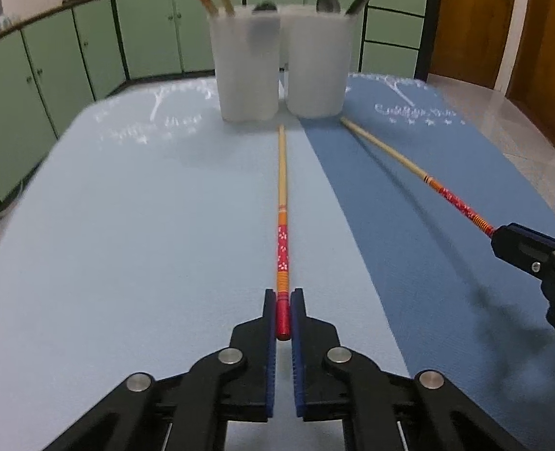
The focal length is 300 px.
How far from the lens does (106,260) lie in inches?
7.43

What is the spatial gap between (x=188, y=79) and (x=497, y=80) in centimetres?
266.1

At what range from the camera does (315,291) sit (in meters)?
0.174

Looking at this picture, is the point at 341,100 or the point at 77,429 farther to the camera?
the point at 341,100

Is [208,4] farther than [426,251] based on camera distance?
Yes

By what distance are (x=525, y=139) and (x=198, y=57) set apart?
2.264 meters

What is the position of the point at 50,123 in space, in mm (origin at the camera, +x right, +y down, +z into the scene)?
(-1207, -535, 1167)

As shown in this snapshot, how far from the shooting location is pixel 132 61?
5.761ft

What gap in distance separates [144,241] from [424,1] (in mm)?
1970

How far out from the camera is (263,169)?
0.255 m

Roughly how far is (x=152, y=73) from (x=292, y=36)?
205.5 cm

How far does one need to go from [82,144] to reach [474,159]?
46.7 cm

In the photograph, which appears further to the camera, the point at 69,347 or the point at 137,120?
the point at 137,120

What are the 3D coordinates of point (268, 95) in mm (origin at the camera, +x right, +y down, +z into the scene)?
(-10, -140, 300)

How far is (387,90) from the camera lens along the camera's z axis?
389 mm

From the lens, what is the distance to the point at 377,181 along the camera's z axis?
243 millimetres

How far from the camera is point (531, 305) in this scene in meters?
0.153

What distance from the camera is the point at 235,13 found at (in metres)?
0.225

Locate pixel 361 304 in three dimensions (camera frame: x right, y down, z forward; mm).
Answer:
(50, 47, 167)

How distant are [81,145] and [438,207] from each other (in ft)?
1.299

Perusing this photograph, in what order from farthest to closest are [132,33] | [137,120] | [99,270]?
[132,33], [137,120], [99,270]

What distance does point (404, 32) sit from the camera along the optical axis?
143.4 centimetres

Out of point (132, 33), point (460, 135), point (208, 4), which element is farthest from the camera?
point (132, 33)
